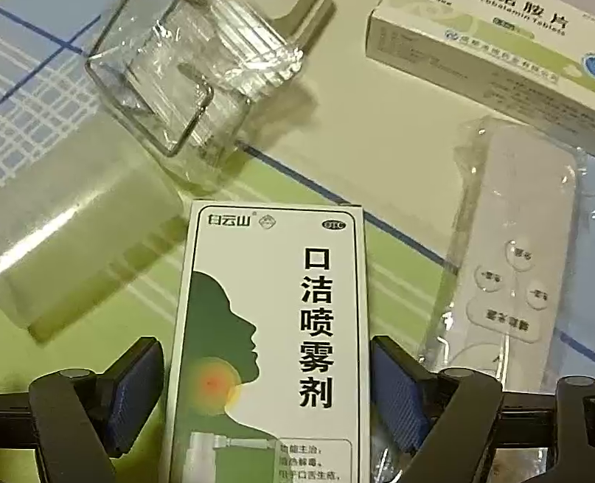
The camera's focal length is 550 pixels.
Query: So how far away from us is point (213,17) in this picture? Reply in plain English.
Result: Depth: 21.5 cm.
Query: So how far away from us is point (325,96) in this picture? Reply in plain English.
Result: Depth: 23.4 cm.
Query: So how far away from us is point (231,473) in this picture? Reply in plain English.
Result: Depth: 13.3 cm.
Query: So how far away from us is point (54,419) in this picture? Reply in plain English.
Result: Depth: 7.7 cm.
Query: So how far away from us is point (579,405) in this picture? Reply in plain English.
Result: Depth: 8.1 cm.
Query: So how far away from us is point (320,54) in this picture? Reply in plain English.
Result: Depth: 24.7 cm.
